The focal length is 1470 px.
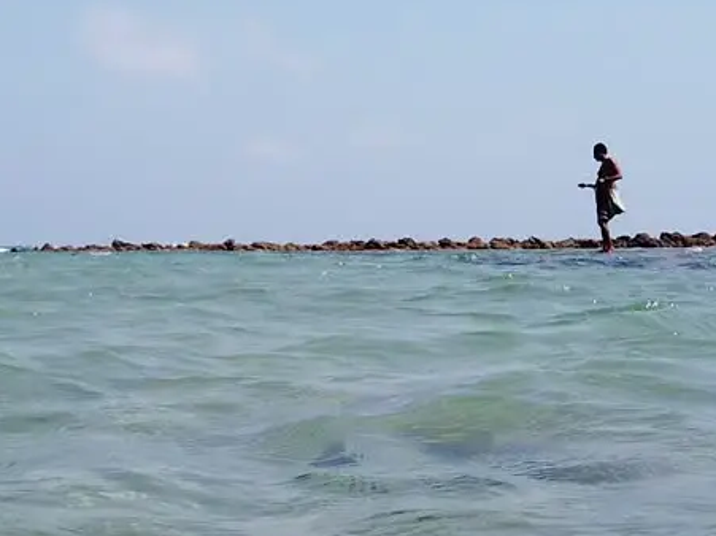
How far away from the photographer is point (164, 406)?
6655mm

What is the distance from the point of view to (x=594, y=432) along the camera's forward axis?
573 centimetres

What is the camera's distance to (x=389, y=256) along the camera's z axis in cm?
3148

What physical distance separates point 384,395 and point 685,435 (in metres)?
1.69

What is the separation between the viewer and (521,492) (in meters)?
4.59

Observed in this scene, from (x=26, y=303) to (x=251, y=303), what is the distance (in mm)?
2261

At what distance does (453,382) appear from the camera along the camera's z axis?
725 centimetres

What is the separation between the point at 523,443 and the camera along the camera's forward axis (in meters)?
5.55

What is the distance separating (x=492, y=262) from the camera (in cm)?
2438

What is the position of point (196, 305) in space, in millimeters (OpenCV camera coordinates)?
(-1570, 364, 14132)

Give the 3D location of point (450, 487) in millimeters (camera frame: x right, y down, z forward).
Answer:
(293, 705, 4697)

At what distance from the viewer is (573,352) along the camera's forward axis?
865cm

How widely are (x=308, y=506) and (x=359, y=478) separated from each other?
0.47 m

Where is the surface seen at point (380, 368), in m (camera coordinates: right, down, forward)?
(0.12, 0.56, 8.11)

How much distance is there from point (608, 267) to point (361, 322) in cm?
956

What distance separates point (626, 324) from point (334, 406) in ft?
14.7

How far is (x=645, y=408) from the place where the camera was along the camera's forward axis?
6.34 m
